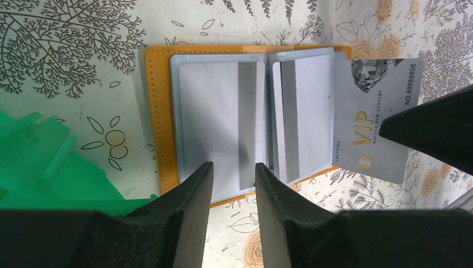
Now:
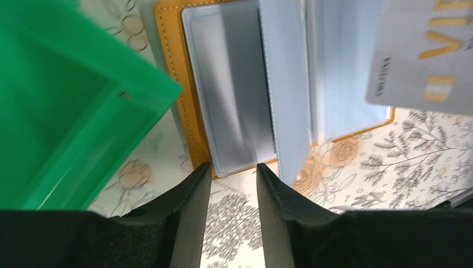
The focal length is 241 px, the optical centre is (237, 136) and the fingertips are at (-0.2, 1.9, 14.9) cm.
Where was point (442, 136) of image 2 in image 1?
[380, 197]
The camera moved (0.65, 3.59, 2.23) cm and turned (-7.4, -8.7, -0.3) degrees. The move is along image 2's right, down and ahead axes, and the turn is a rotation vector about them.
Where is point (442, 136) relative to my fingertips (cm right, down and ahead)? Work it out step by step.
Same point in image 1: (380, 197)
Lens distortion: small
With the camera's turn undone = (380, 197) rotated by (7.4, 8.7, 0.3) degrees = (430, 170)
Parallax in y = 170 - 136 = 34 px
Pixels from centre = 170 - 136 = 34 px
Depth = (focal length × move down - pixels from centre × move ahead) / parallax = (241 × 3.59 - 34 × 2.23) / 34 = (865.19 - 75.82) / 34 = 789.37 / 34 = 23.2 cm
Right of the camera ≈ 20.0 cm
Down from the camera ≈ 0.0 cm
Offset = (right, down, depth) - fingertips = (20.0, 0.0, 23.2) - (-0.2, 1.9, 14.9) = (20.2, -1.9, 8.3) cm
Between the fingers? no
